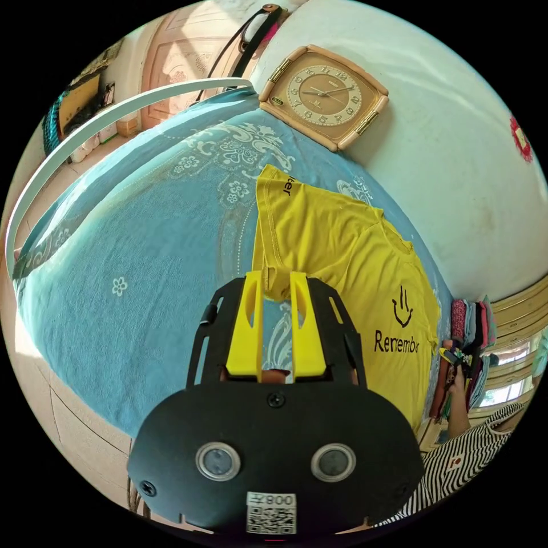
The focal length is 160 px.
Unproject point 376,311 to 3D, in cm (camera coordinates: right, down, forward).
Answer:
(30.5, 9.9, 42.4)

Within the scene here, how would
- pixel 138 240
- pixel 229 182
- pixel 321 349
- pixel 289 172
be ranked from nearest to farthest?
1. pixel 321 349
2. pixel 138 240
3. pixel 229 182
4. pixel 289 172

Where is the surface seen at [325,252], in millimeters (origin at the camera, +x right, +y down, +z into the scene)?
(124, -65, 382)

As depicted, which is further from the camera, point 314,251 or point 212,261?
point 314,251

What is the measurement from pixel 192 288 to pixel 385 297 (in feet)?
1.790

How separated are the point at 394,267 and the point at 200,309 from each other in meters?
0.662

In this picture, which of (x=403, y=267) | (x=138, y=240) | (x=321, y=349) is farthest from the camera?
(x=403, y=267)

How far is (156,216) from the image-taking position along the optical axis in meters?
0.240

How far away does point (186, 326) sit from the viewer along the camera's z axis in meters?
0.227

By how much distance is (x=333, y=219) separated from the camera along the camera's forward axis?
0.430 meters

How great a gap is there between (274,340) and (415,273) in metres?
0.789

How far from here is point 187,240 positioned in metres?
0.260

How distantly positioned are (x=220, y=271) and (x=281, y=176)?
0.309m

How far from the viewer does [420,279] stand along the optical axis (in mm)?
622

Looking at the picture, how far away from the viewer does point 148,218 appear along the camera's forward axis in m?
0.233

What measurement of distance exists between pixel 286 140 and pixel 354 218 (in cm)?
40.0

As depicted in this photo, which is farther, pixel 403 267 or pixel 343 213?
pixel 403 267

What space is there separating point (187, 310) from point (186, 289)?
34 millimetres

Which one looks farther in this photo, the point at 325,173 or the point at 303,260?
the point at 325,173

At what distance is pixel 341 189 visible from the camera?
1.712ft

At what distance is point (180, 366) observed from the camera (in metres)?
0.204

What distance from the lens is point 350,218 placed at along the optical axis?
1.547 feet

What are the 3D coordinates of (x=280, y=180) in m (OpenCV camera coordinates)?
(0.013, -0.252, 0.367)
